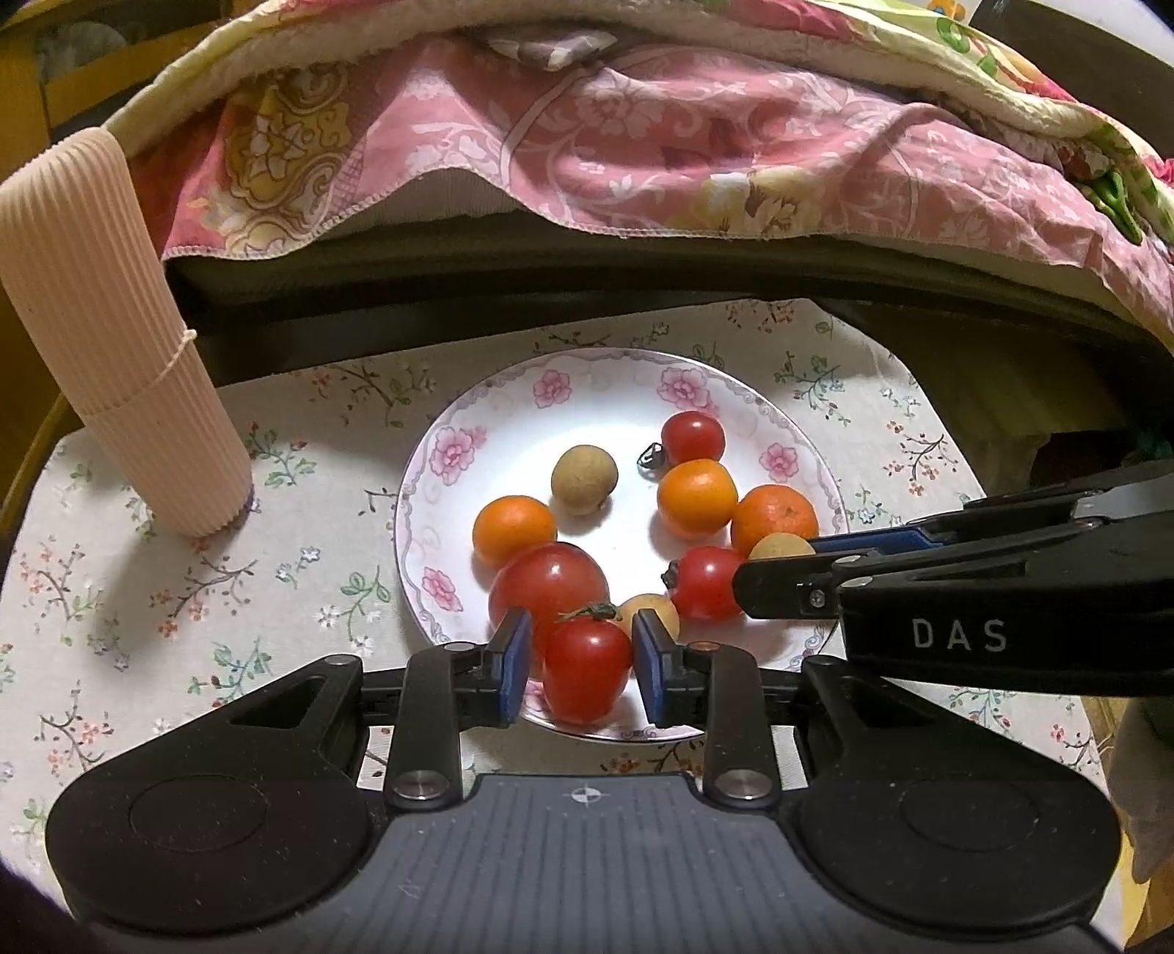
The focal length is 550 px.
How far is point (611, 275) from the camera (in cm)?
26.4
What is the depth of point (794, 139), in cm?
22.4
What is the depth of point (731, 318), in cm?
28.2
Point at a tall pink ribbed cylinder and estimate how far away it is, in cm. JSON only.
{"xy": [136, 415], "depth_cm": 15.2}
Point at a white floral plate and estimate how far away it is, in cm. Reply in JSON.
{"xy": [499, 439], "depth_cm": 24.6}
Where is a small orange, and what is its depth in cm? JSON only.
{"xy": [507, 525], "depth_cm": 20.0}
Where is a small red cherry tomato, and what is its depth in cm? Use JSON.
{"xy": [698, 581], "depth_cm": 19.4}
